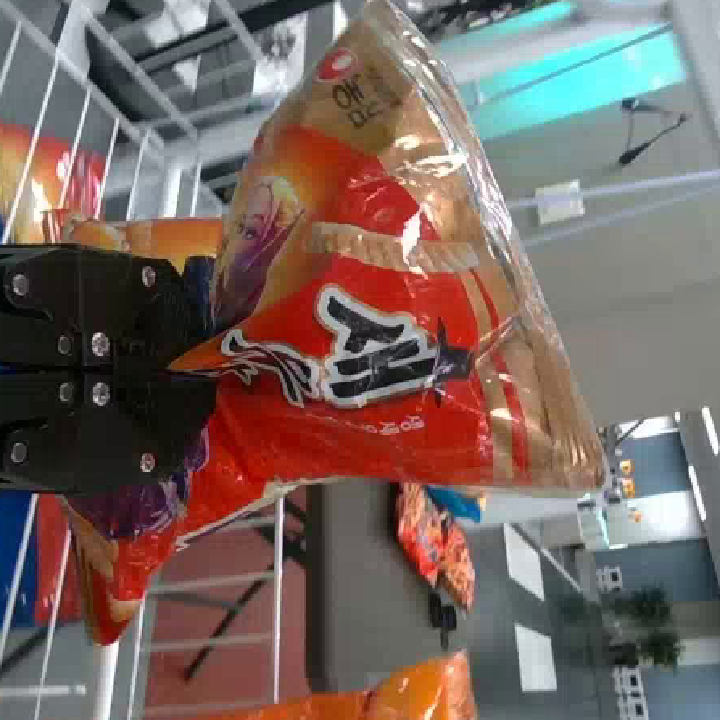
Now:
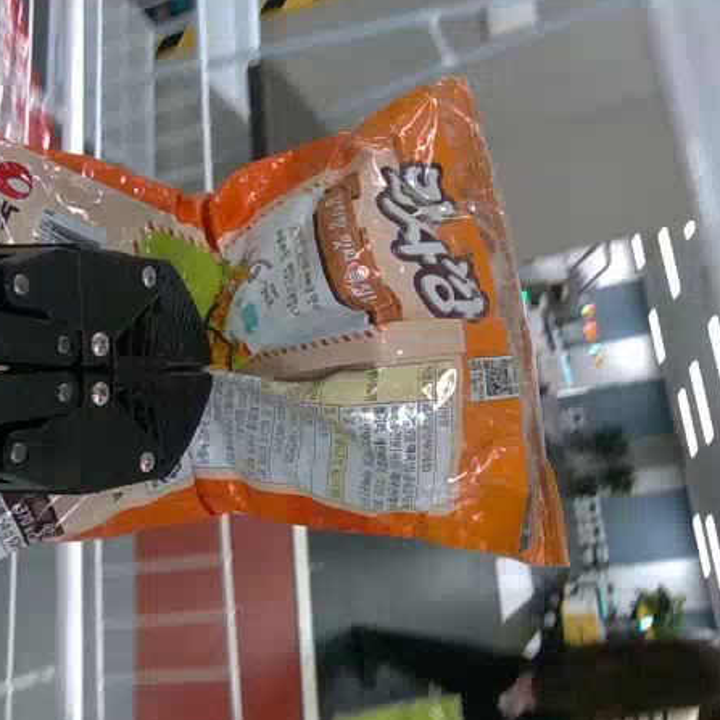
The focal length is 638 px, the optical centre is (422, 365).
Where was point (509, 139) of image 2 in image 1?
[559, 322]
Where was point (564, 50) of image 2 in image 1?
[613, 241]
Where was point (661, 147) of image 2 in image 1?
[711, 332]
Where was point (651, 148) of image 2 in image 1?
[701, 333]
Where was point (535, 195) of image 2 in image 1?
[583, 373]
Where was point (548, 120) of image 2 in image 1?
[598, 305]
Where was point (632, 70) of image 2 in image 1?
[682, 262]
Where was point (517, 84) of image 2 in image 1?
[567, 271]
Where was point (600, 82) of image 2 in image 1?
[649, 273]
